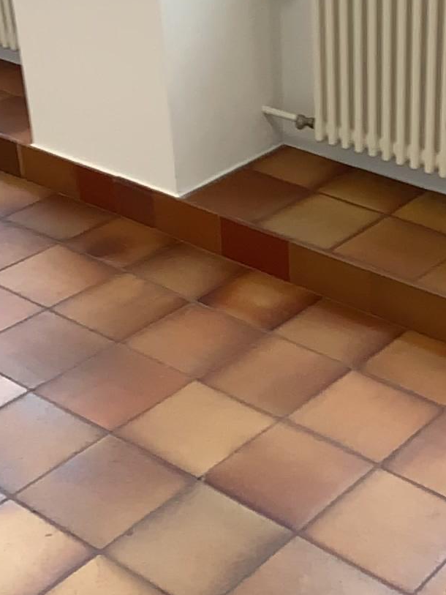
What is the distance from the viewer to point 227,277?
3015 mm

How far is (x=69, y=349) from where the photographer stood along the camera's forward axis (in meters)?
2.75

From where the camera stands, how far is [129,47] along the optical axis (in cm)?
302

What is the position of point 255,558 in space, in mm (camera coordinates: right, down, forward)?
(60, 464, 2101)

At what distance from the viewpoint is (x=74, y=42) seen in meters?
3.24

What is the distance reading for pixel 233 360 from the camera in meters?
2.67

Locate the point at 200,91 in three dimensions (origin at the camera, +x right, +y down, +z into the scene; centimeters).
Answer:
(-6, -55, 311)

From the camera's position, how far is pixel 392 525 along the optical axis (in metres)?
2.15

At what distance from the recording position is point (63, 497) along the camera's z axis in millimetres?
2284

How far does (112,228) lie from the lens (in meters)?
3.28

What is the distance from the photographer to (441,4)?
2.73m

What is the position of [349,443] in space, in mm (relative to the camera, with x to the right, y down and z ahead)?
(257, 296, 2374)
